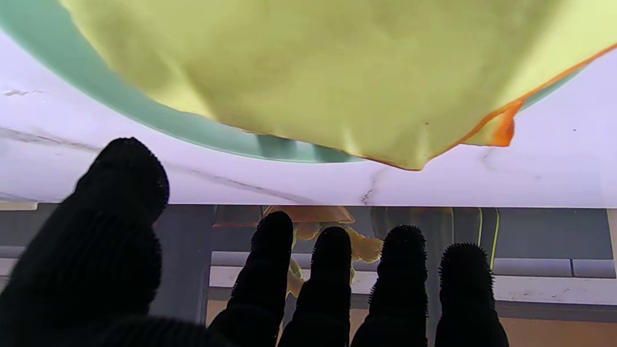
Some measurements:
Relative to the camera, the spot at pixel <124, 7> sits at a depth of 9.6 cm.
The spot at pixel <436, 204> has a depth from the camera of 33.7 cm.
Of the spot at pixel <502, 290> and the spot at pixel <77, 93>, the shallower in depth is the spot at pixel <77, 93>.
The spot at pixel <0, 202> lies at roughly 50.1 cm from the camera.
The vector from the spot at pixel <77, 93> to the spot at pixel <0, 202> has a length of 49.9 cm.
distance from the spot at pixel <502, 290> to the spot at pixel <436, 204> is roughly 11.5 cm
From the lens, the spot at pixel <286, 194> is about 34.0 cm away.
